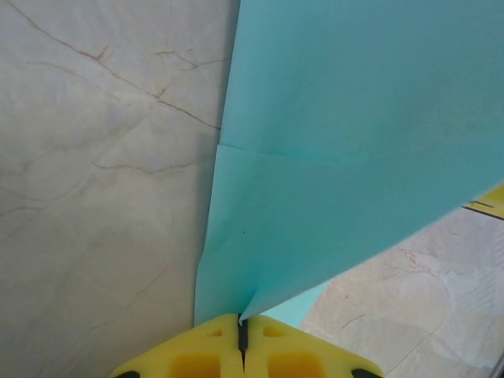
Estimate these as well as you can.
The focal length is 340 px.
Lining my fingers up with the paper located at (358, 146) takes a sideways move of 28mm to the right.
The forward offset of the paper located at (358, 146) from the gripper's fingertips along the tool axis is 13mm.
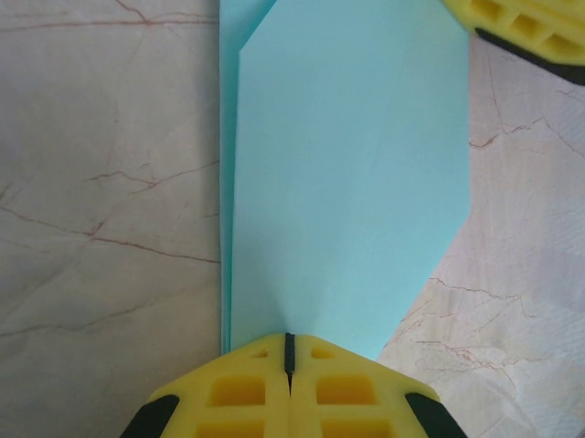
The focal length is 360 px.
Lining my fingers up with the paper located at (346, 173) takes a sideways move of 16mm to the right.
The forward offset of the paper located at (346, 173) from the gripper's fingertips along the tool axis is 30mm.
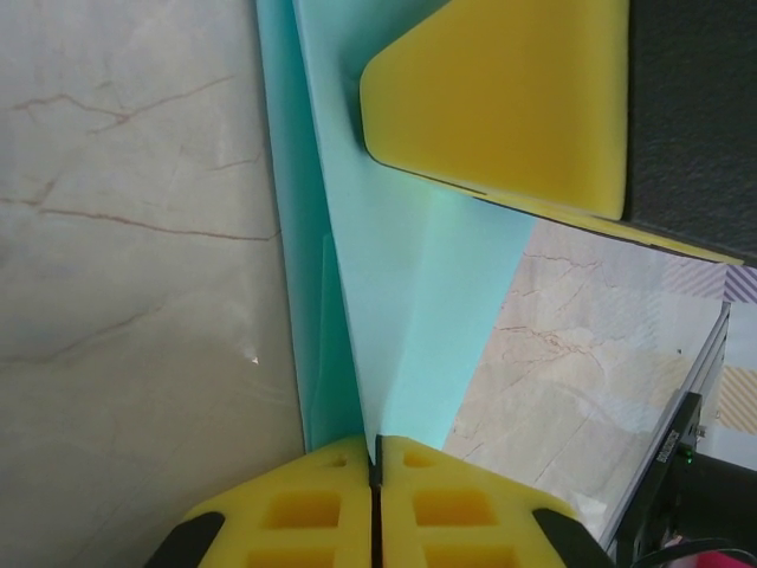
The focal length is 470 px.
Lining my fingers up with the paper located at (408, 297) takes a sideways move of 7mm to the right.
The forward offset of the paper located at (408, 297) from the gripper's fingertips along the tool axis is 22mm.
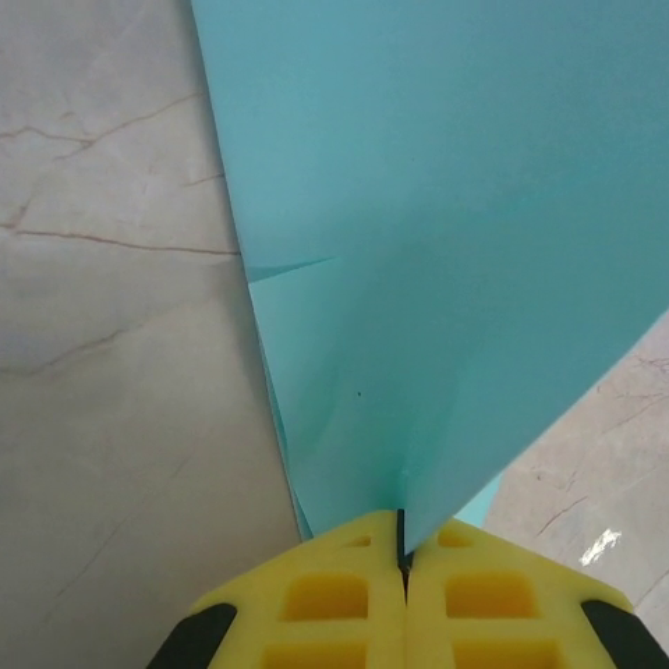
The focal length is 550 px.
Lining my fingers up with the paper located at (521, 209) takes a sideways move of 23mm to the right.
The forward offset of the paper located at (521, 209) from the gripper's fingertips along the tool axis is 41mm.
